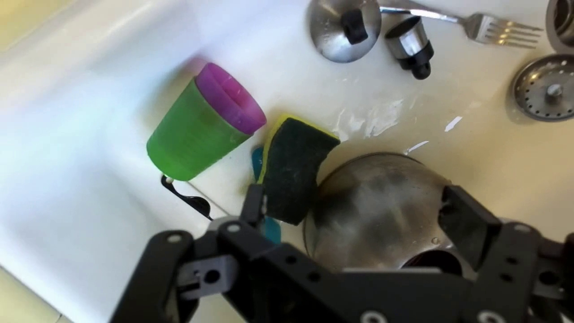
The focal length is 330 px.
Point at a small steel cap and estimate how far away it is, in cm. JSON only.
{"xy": [408, 41], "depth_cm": 33.1}
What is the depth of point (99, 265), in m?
0.26
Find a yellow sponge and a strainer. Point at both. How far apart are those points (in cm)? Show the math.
Yellow sponge: pixel (293, 166), depth ≈ 35.9 cm
Strainer: pixel (545, 87), depth ≈ 38.0 cm
Offset across the image ≈ 30.4 cm
Depth offset = 38.0 − 35.9 = 2.1 cm
Total distance = √(offset across the image² + depth offset²) = √(30.4² + 2.1²) = 30.5 cm
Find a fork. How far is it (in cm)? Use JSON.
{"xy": [497, 30], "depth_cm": 36.7}
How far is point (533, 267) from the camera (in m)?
0.09
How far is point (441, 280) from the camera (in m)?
0.09
